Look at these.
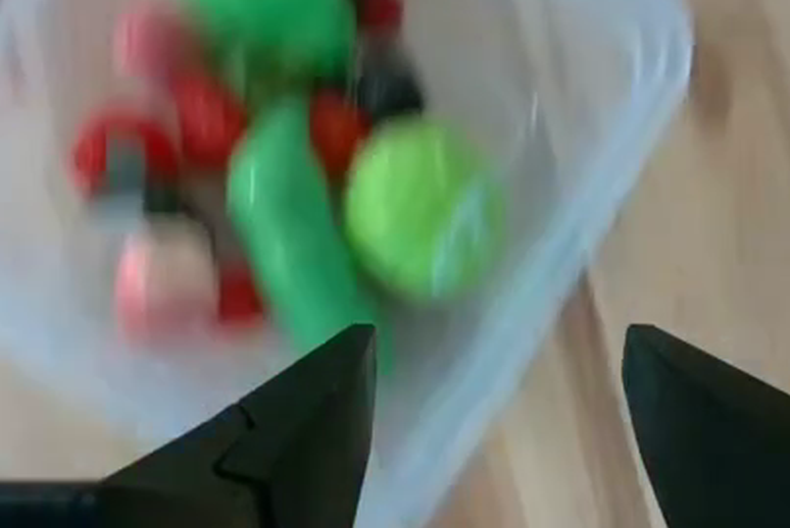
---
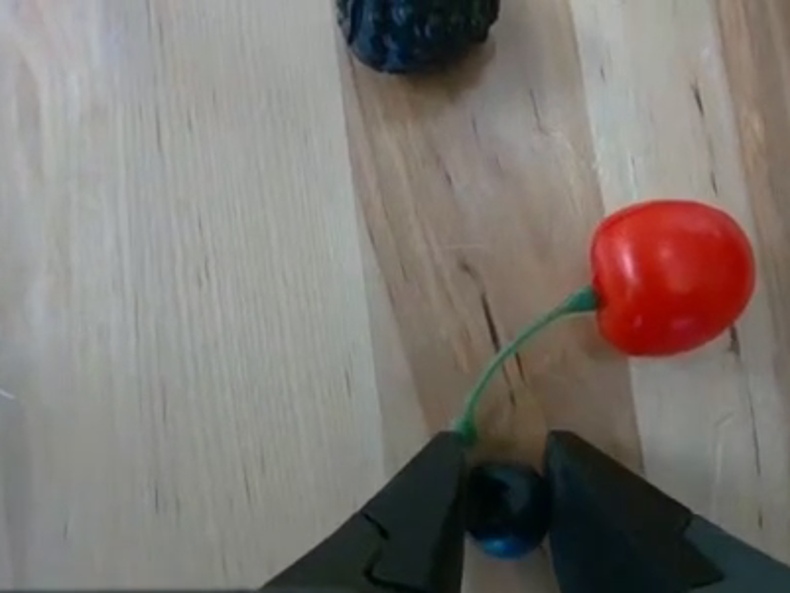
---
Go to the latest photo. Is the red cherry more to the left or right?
right
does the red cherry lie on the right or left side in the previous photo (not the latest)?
left
